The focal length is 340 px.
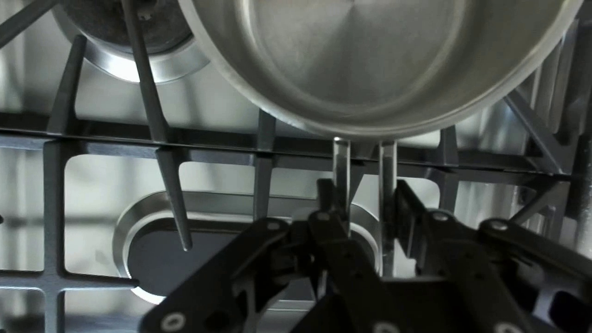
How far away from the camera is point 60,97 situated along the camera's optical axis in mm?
237

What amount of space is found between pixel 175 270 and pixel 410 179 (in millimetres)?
237

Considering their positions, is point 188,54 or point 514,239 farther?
point 188,54

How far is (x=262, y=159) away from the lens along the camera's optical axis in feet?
0.846

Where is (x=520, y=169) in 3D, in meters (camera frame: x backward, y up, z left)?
(-0.299, -0.001, -0.196)

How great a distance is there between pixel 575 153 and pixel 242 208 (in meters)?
0.295

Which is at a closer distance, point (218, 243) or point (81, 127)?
point (81, 127)

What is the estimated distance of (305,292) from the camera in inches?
12.36

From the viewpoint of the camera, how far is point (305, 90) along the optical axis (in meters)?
0.185

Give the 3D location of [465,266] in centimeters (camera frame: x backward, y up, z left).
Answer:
(-9.3, -2.7, -4.5)

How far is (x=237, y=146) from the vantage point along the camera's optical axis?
10.73 inches

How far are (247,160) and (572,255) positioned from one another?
0.701 feet

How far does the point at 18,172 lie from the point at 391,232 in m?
0.321

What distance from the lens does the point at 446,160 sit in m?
0.270

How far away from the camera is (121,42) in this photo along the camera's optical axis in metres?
0.269

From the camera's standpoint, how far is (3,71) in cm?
27.8

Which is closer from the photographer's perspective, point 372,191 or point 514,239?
point 514,239
